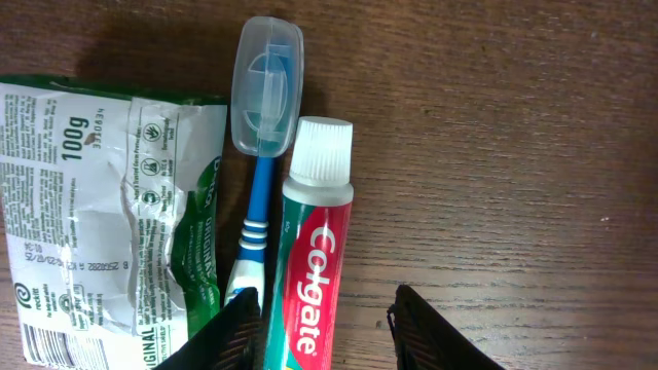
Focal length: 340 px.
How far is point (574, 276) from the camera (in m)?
0.123
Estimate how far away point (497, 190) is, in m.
0.116
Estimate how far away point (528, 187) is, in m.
0.115
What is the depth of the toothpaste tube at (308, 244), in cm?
10.3
